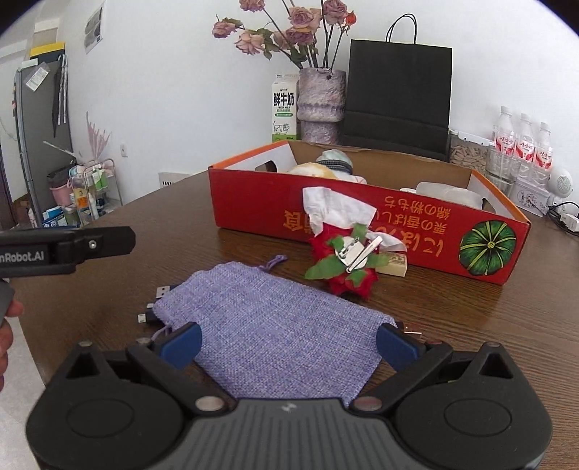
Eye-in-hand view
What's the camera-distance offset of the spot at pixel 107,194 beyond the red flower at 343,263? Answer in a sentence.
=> Relative to the red flower at 343,263, the spot at pixel 107,194 is further back by 139.0 centimetres.
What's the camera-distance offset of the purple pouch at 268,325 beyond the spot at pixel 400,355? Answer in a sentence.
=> Relative to the spot at pixel 400,355, the purple pouch at 268,325 is further back by 5.0 centimetres.
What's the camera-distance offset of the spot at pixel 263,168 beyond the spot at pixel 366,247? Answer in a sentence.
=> Relative to the spot at pixel 366,247, the spot at pixel 263,168 is further back by 16.5 centimetres.
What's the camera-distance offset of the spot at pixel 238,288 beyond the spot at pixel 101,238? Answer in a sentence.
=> Relative to the spot at pixel 101,238, the spot at pixel 238,288 is further back by 4.5 centimetres.
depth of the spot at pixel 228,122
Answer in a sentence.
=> The camera's distance to the spot at pixel 228,122 comes out to 89.0 centimetres.
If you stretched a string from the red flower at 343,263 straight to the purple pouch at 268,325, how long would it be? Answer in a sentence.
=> As the crow flies, the red flower at 343,263 to the purple pouch at 268,325 is 7.3 centimetres.
